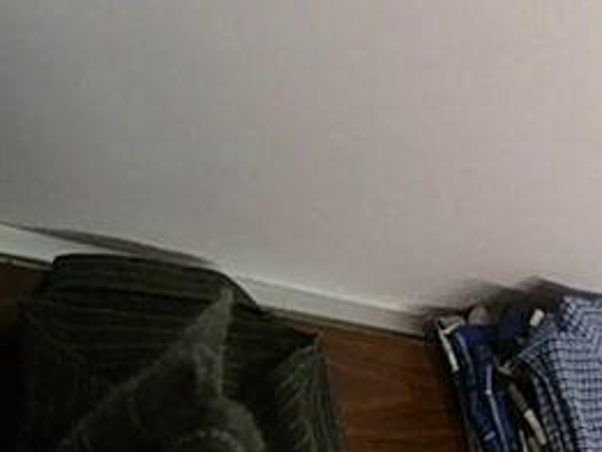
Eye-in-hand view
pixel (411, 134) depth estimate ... 19 inches
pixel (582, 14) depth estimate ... 16 inches
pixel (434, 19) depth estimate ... 16 inches
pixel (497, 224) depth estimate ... 25 inches
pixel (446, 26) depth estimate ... 16 inches
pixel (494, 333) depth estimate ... 29 inches
